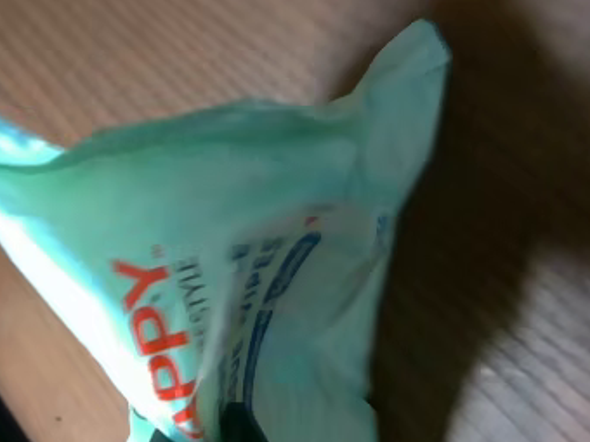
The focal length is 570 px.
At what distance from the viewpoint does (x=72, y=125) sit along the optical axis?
17.8 centimetres

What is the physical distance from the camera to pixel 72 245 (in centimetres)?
7.7

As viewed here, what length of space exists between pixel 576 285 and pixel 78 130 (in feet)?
0.473

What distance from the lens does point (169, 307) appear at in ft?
0.263

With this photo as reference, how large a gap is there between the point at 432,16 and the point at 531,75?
0.063ft

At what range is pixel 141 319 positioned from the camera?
0.257 feet

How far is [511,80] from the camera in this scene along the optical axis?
0.327ft

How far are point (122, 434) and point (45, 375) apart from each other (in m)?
0.059

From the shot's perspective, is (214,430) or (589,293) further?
(589,293)

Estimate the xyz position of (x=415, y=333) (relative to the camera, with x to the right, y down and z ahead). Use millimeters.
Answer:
(25, 24, 124)

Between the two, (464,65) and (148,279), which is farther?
(464,65)

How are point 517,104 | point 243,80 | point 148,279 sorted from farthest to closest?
point 243,80, point 517,104, point 148,279

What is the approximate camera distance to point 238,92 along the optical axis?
13.3 cm

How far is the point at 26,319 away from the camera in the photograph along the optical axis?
246mm

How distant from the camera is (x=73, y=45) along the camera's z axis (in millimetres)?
165

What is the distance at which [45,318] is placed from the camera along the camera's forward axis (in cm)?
23.3

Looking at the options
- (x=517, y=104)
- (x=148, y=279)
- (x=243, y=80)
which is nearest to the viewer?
(x=148, y=279)

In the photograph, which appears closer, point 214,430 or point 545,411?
point 214,430

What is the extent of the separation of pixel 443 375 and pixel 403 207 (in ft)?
0.121

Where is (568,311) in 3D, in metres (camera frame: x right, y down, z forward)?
(0.046, 0.016, 0.105)

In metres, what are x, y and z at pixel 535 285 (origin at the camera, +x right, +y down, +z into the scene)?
(0.041, 0.011, 0.107)

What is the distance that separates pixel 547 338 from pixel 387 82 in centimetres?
5.4
